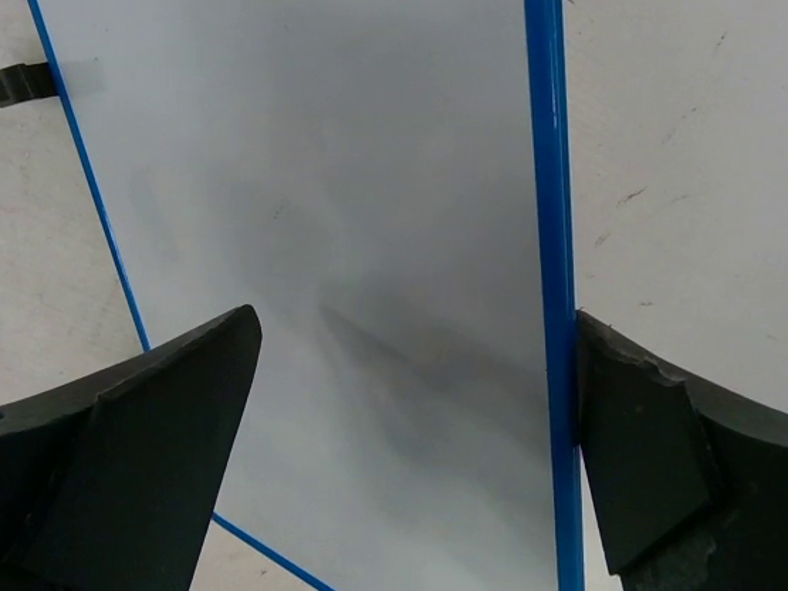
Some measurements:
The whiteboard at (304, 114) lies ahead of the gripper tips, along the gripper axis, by four centimetres.
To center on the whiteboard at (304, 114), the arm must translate left.
